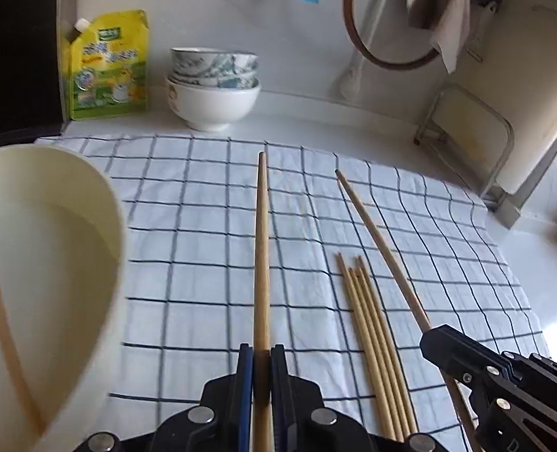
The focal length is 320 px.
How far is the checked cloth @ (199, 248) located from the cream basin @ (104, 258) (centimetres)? 8.5
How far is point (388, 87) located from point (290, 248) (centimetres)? 43.9
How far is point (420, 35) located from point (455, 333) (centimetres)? 55.2
